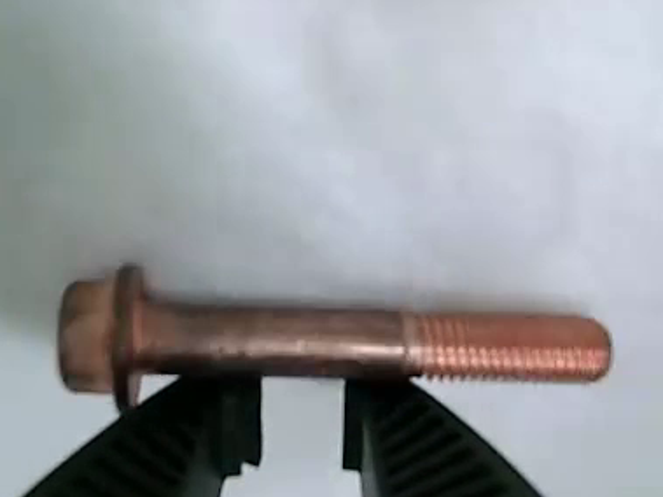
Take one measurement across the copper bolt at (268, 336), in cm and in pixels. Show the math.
Actual span ≈ 8.2 cm
Edge pixels: (58, 336), (609, 336)
Span in the image = 609 − 58 = 551 px
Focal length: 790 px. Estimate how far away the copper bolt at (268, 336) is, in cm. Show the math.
Depth = focal length × actual span / span in the image = 790 × 8.2 / 551 = 11.8 cm
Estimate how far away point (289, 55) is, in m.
0.095
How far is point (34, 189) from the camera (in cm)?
11.0
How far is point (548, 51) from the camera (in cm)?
9.4
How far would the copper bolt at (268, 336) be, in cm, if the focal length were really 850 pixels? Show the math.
Depth = focal length × actual span / span in the image = 850 × 8.2 / 551 = 12.6 cm
